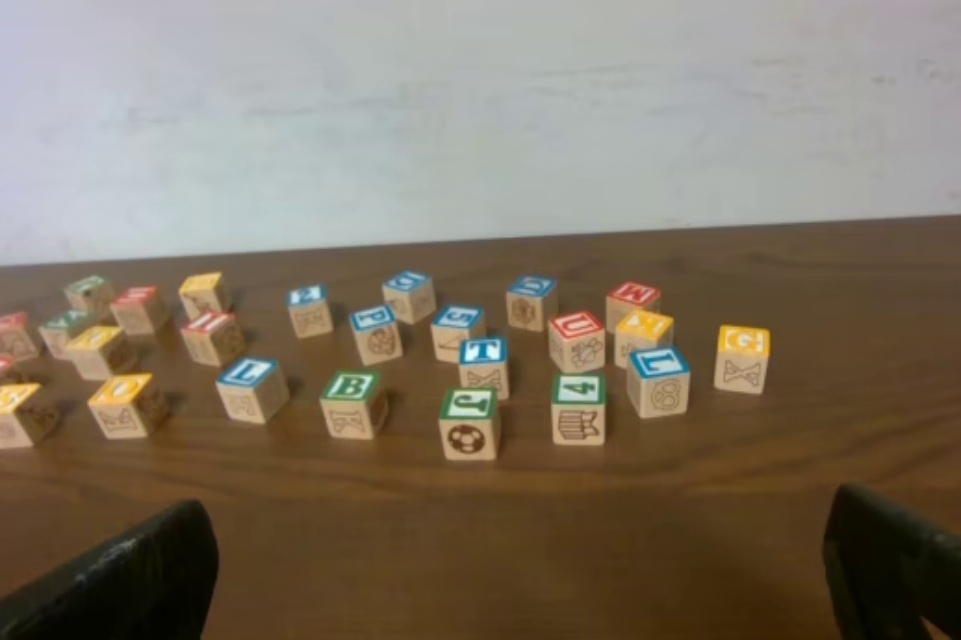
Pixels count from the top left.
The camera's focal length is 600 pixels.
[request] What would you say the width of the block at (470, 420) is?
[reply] 1.3 in, roughly.
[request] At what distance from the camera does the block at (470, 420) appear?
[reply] It's 13.2 in away.
